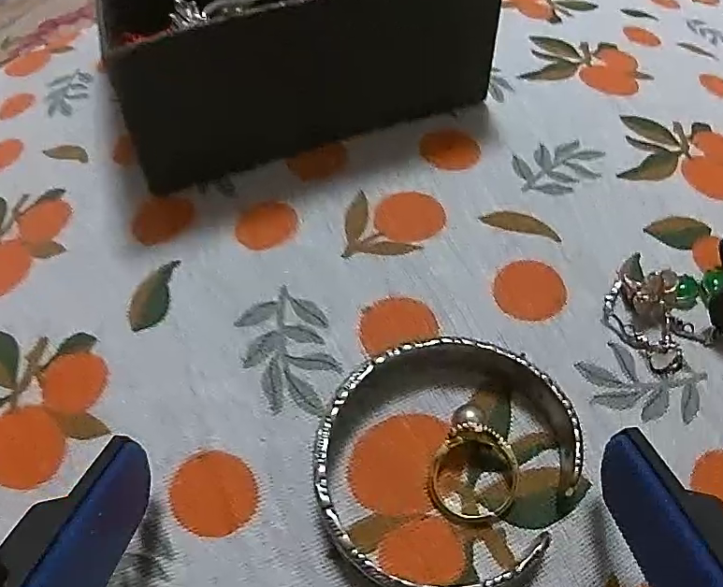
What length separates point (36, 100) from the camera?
8.70 inches

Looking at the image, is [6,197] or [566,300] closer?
[566,300]

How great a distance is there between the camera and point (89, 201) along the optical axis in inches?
7.10

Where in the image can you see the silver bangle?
[451, 465]

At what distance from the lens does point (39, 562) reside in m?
0.07

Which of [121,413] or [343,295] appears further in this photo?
[343,295]

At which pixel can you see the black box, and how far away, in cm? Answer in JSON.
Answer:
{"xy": [299, 35], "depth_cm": 15.4}

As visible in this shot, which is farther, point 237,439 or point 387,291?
point 387,291

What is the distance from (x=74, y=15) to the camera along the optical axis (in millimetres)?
926

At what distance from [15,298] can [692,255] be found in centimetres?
21.5

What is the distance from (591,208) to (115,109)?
18.5 centimetres

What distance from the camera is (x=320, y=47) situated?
0.16m

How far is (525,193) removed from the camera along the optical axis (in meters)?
0.18

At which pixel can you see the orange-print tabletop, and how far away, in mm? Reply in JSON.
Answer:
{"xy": [210, 316], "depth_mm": 153}

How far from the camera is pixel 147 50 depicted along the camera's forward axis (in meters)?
0.14

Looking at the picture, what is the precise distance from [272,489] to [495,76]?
0.18 metres

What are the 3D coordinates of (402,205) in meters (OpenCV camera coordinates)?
(0.013, -0.027, 0.176)

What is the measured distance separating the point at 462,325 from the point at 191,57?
10.4 centimetres

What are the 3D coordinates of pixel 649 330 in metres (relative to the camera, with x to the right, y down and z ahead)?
(0.080, 0.011, 0.147)

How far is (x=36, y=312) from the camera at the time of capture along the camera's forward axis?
0.15m
